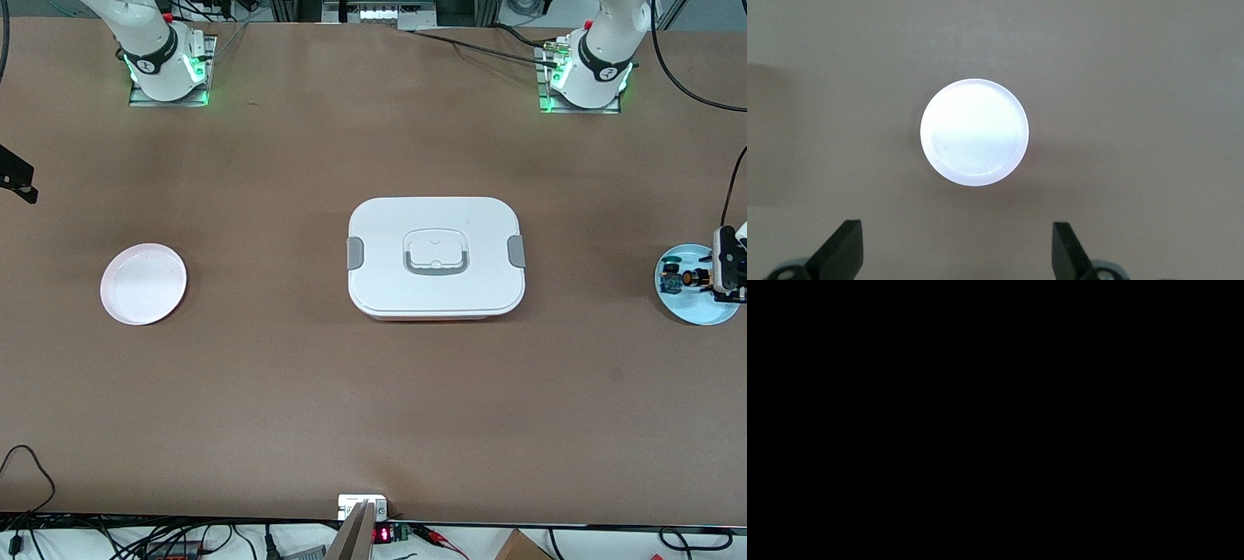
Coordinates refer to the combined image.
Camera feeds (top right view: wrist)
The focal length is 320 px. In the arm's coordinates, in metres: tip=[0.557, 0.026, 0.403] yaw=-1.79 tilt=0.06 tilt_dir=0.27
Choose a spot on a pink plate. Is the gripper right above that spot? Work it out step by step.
Pink plate: at (974, 131)
Spot straight below the gripper: (981, 132)
Gap right in the picture: about -0.010 m
Gap up in the picture: about 0.001 m
Picture right, in the arm's axes = (cos(yaw), sin(yaw)) = (cos(-1.79), sin(-1.79)) = (-0.217, -0.976)
Picture up, in the arm's axes = (-sin(yaw), cos(yaw)) = (0.976, -0.217)
Move = gap right * picture right + gap up * picture up = -0.010 * (-0.217, -0.976) + 0.001 * (0.976, -0.217) = (0.003, 0.010) m
New position = tip + move = (0.557, 0.026) + (0.003, 0.010) = (0.560, 0.036) m
Length of the move = sqrt(0.003^2 + 0.010^2) = 0.010 m
Lined up (within 0.02 m)? 0.010 < 0.02, so yes
